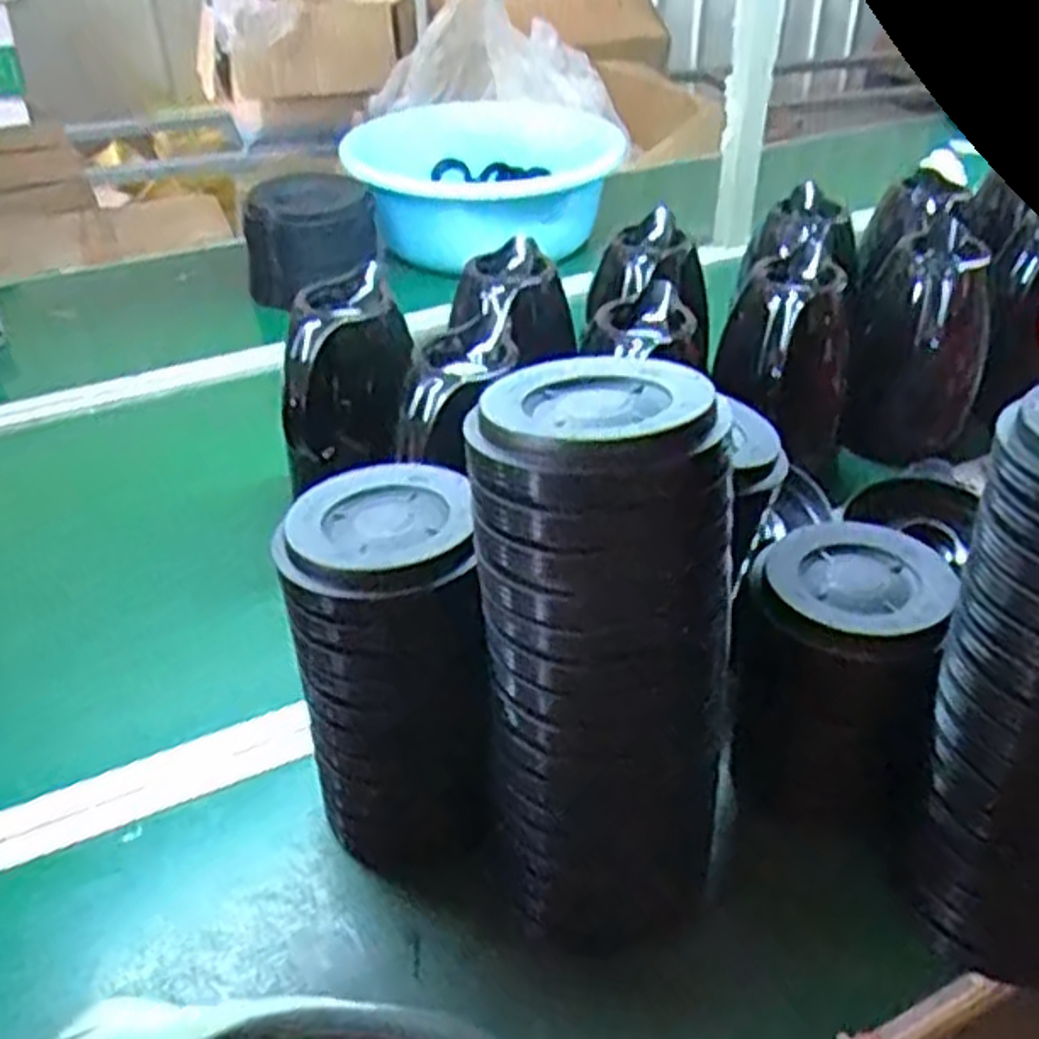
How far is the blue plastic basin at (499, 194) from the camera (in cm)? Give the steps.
Opposite edges: (344, 169), (624, 130)
Physical size ≈ 38.4 cm
Apparent size = √((624 - 344)² + (169 - 130)²) = 283 px
Focal length ≈ 1020 px
Distance from the camera = focal length · physical size / apparent size = 1020 · 38.4 / 283 = 138.4 cm
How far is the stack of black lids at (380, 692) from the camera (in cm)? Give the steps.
Opposite edges: (361, 467), (404, 872)
Physical size ≈ 24.2 cm
Apparent size = √((404 - 361)² + (872 - 467)²) = 407 px
Distance from the camera = focal length · physical size / apparent size = 1020 · 24.2 / 407 = 60.6 cm
